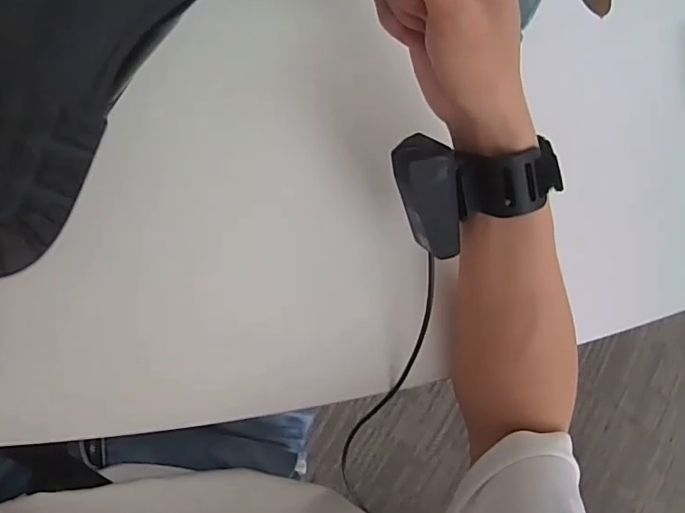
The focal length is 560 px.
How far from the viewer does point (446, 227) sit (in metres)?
0.319

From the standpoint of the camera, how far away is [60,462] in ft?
1.146

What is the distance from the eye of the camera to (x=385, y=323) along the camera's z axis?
38.0cm

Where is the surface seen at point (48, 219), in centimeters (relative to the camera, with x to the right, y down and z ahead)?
(-11.1, -1.5, 19.1)

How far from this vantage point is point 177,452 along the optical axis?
1.330ft

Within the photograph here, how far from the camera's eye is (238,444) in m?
0.443

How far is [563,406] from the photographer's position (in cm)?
35.3

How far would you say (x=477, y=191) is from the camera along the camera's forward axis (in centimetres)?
30.7

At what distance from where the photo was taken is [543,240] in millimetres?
326

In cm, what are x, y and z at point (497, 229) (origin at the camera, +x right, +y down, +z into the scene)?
(9.3, -1.6, 32.2)

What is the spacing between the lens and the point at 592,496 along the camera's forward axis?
1719 millimetres

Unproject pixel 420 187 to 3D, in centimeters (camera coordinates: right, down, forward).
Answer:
(4.4, -3.7, 30.1)
